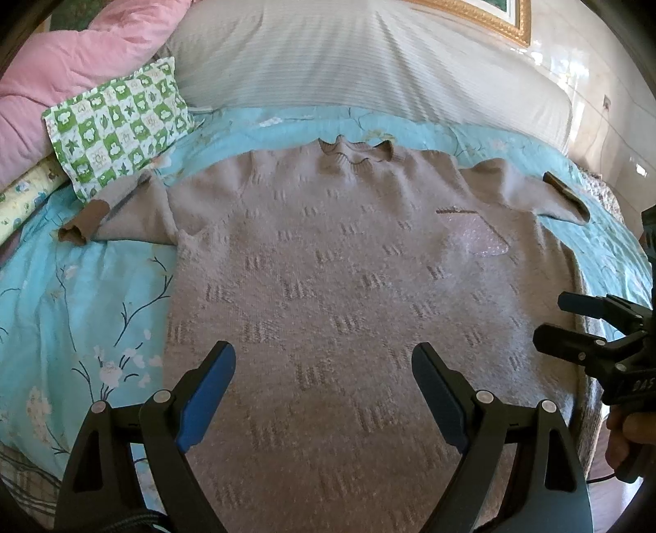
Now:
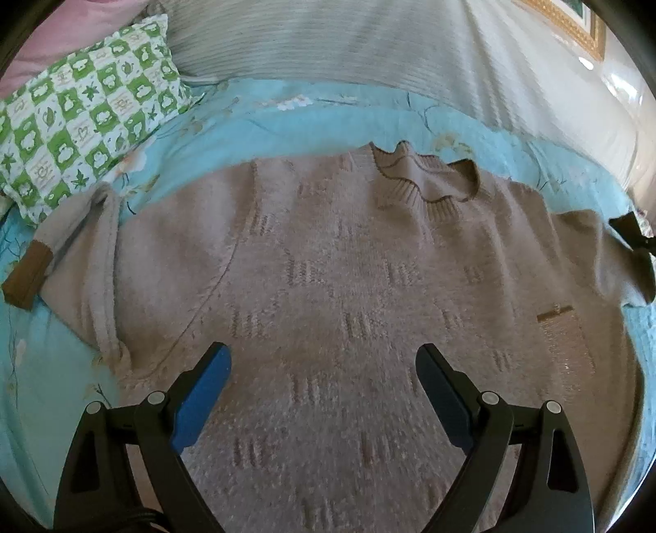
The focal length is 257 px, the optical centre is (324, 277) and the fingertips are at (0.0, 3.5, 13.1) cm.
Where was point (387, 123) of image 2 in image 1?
[332, 129]
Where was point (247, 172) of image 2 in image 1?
[247, 156]
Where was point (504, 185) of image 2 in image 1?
[415, 152]
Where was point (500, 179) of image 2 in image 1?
[414, 150]
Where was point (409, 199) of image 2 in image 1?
[340, 162]
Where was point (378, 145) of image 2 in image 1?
[324, 140]
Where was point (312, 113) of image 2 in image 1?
[282, 128]
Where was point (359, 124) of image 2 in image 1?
[313, 131]
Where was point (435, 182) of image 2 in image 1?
[360, 154]
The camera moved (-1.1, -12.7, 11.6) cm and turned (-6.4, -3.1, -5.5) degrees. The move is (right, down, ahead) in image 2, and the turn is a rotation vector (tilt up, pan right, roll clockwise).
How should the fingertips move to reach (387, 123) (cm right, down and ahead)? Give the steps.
Match in image 1: (332, 129)
Lens distortion: too large to triangulate
Depth by eye ≈ 25.4 cm
Right of the camera ≈ 7.3 cm
Down from the camera ≈ -18.0 cm
From the fingertips = (right, down, depth) − fingertips = (7.3, -18.0, 25.4) − (0.0, 3.5, 13.1) = (7.3, -21.5, 12.3) cm
Would closing now pinch that exact spot? no
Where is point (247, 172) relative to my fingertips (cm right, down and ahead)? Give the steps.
Match in image 1: (247, 156)
Lens distortion: too large to triangulate
Depth by eye ≈ 19.7 cm
Right of the camera ≈ -6.6 cm
Down from the camera ≈ -8.9 cm
From the fingertips = (right, down, depth) − fingertips = (-6.6, -8.9, 19.7) − (0.0, 3.5, 13.1) = (-6.6, -12.4, 6.6) cm
Would closing now pinch that exact spot? no
